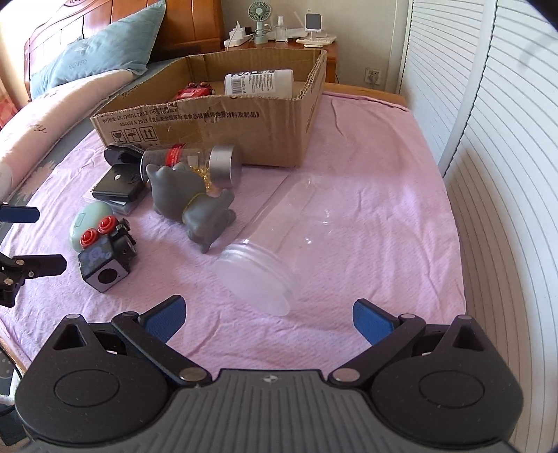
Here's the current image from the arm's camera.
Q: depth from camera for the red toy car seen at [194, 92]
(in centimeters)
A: I'd say 29.5 cm.
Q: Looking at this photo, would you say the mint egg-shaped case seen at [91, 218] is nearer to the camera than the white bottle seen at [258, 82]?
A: Yes
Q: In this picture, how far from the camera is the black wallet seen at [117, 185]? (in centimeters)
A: Somewhere near 23.4 cm.
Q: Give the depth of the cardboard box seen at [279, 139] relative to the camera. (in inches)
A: 8.7 in or so.
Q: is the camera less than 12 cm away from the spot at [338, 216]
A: No
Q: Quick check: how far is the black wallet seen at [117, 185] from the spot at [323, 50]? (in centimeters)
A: It comes to 35.0 cm.
